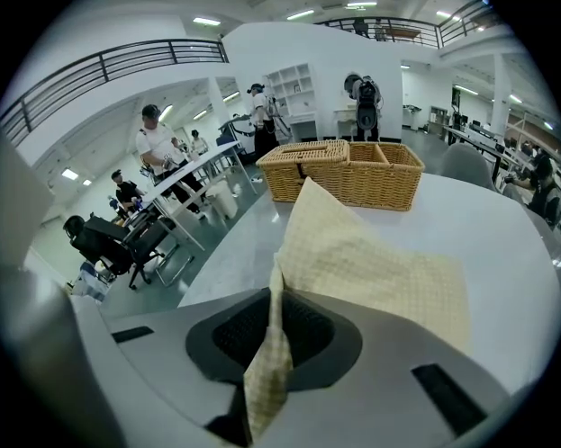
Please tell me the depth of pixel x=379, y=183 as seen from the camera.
about 0.195 meters
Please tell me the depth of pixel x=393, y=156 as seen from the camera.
about 0.233 meters
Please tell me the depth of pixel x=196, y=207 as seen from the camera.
about 1.846 meters
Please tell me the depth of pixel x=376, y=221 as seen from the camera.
about 0.210 meters
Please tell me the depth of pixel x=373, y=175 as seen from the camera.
about 0.191 meters
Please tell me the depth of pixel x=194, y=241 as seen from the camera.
about 1.238 meters
